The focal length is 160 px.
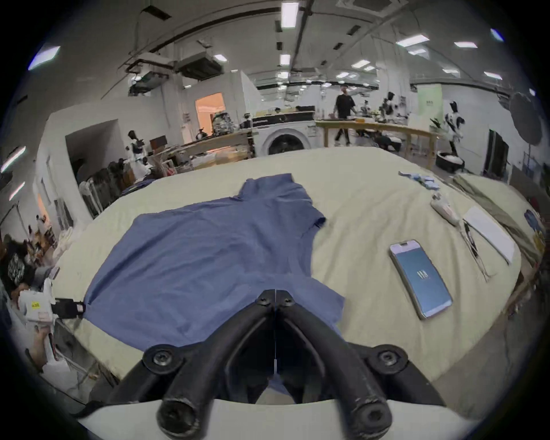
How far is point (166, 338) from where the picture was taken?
0.549 feet

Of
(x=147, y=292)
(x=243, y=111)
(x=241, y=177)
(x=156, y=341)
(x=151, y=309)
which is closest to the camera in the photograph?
(x=156, y=341)

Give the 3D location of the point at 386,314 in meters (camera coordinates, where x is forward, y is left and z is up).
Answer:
(0.166, -0.153, -0.131)

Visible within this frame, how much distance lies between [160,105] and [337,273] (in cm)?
723.4

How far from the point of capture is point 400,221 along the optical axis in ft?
1.011

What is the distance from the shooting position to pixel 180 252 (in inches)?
13.03

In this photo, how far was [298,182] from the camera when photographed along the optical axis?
55.5 cm

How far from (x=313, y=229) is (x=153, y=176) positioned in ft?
13.494

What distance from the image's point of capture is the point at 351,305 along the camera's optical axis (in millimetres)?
193

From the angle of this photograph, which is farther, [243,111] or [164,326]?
[243,111]

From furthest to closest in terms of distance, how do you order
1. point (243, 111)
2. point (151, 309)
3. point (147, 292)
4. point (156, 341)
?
1. point (243, 111)
2. point (147, 292)
3. point (151, 309)
4. point (156, 341)

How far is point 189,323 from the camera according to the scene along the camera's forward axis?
19.2 cm

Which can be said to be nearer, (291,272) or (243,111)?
(291,272)

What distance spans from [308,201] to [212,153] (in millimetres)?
2013

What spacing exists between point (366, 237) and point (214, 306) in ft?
0.995

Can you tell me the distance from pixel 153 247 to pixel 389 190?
0.708 metres

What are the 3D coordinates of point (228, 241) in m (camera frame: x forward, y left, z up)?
(0.346, 0.102, -0.047)

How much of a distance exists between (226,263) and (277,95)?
8.564 metres

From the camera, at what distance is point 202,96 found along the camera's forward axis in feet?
15.284

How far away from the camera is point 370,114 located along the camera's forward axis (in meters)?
4.678

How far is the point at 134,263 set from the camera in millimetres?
300

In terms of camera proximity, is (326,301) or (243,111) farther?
(243,111)

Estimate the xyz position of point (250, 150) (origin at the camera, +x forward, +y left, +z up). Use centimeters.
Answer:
(172.2, 27.3, 78.3)
